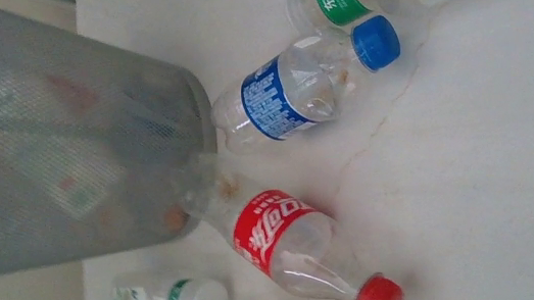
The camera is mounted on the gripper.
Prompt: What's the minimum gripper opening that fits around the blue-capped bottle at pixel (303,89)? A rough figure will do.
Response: 0.06 m

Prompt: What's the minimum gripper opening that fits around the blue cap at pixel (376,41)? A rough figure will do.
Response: 0.03 m

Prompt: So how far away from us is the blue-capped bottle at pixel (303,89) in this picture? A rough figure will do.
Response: 0.27 m

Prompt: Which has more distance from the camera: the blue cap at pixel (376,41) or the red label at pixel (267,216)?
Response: The red label

